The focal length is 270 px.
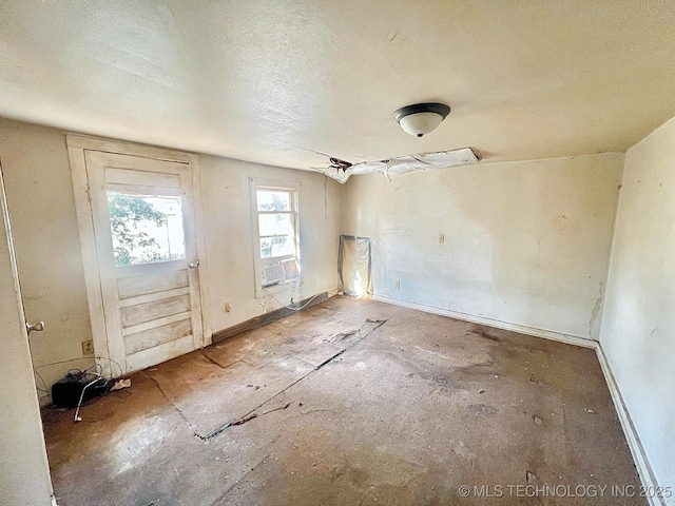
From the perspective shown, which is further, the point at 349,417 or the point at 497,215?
the point at 497,215

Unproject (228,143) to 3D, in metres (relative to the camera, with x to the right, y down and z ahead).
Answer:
(-1.02, -1.02, 2.55)

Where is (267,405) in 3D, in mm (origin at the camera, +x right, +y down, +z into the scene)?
(-568, 1233, 2211)

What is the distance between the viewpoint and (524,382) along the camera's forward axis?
8.18ft

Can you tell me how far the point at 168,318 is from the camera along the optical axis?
286cm

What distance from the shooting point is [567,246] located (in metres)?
3.14

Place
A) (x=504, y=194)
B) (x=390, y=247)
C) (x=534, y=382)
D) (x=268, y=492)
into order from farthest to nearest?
(x=390, y=247) > (x=504, y=194) > (x=534, y=382) > (x=268, y=492)

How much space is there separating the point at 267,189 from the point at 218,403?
2.66 m

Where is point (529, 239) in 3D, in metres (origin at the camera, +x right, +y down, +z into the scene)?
(2.37, -0.16, 3.36)

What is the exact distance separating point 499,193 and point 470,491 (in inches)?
125

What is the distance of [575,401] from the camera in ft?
7.35

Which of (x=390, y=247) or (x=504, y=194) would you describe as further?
(x=390, y=247)

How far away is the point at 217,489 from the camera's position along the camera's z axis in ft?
5.04

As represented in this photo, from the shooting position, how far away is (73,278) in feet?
7.39

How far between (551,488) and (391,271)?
127 inches

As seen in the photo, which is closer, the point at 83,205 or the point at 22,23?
the point at 22,23

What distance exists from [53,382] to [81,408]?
332mm

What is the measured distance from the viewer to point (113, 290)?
97.1 inches

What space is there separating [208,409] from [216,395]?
0.53ft

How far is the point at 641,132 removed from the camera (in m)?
2.10

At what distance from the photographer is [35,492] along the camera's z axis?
1.15 metres

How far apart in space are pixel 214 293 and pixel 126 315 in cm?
87

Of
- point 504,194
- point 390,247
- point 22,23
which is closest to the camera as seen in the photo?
point 22,23
